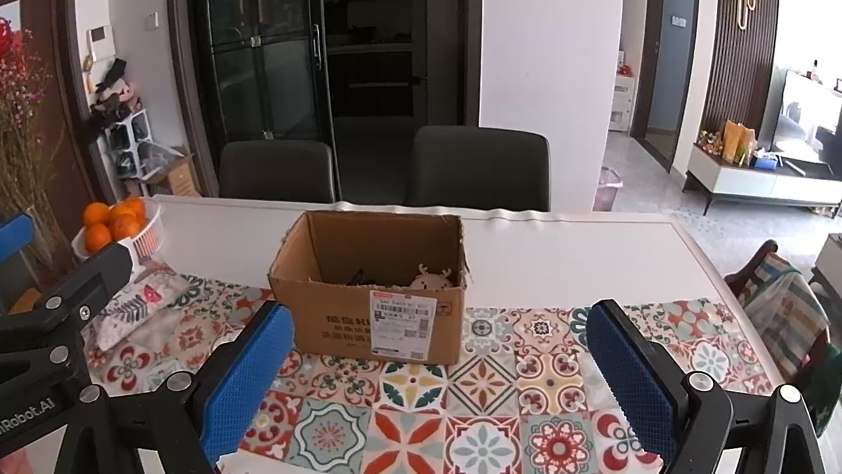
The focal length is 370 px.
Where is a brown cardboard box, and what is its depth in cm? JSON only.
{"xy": [325, 247], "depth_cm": 55.3}
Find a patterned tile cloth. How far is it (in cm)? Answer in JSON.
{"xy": [524, 412], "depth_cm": 40.0}
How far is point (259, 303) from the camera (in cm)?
55.7
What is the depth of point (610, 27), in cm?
131.9
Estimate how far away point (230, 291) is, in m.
0.58
